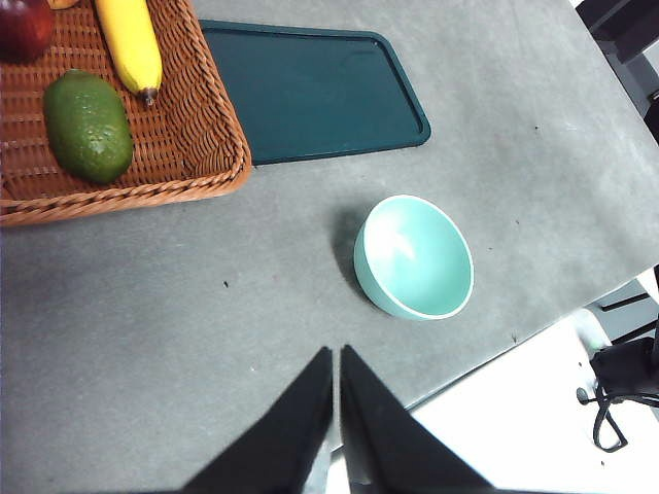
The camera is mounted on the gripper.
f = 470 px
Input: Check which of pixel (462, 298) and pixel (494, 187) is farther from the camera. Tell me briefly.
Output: Pixel (494, 187).
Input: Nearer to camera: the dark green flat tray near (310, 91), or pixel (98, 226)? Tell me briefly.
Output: Closer: pixel (98, 226)
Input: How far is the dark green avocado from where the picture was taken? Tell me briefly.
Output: 317 mm.
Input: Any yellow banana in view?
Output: yes
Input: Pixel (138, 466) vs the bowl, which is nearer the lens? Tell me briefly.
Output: Pretty sure it's pixel (138, 466).
